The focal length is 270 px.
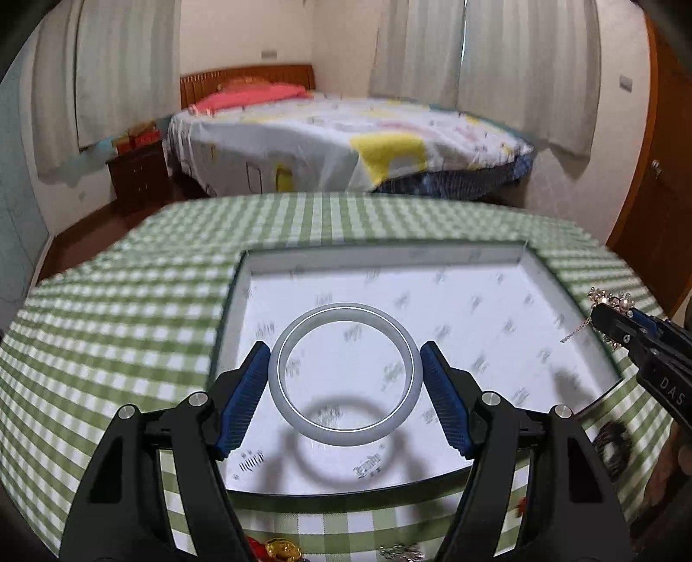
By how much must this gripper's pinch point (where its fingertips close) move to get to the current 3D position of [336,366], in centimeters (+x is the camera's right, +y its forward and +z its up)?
(-0.7, 6.1, -3.0)

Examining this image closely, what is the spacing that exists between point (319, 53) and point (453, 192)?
244.3 centimetres

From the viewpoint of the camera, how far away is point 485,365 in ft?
0.622

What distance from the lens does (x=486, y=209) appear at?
464 mm

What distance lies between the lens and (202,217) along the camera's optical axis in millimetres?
404

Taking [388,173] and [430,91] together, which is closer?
[388,173]

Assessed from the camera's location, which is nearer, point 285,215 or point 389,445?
point 389,445

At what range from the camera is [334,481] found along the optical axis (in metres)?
0.126

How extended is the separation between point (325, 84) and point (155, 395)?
287.0 cm

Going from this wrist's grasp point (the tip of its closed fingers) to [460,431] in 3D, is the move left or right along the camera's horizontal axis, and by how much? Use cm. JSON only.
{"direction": "right", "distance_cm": 3.3}

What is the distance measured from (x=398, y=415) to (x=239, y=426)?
6.5 centimetres

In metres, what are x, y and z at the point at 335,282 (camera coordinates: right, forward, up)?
(-0.010, 0.261, -0.003)

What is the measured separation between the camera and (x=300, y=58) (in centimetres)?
200.9

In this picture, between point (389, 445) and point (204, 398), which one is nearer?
point (204, 398)

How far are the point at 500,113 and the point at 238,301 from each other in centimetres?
173.8

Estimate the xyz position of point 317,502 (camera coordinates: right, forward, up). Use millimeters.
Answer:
(-17, 116, -133)

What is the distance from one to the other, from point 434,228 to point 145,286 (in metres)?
0.398

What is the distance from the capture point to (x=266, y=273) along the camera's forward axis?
26.1 cm

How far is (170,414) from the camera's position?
0.197ft

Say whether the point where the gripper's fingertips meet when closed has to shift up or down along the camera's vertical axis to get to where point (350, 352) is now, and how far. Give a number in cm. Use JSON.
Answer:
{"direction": "down", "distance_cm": 2.2}

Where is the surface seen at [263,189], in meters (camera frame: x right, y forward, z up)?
(-0.243, 0.725, 0.262)

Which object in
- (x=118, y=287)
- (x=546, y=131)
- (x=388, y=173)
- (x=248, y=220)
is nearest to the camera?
(x=118, y=287)

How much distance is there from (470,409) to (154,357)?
23.7 centimetres

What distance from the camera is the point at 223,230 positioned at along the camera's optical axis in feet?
1.213

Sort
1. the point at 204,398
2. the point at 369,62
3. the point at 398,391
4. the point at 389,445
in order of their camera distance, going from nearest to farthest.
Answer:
the point at 204,398 < the point at 389,445 < the point at 398,391 < the point at 369,62

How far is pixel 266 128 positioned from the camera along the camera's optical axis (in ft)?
1.999

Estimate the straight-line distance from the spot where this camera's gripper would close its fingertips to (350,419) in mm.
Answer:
65
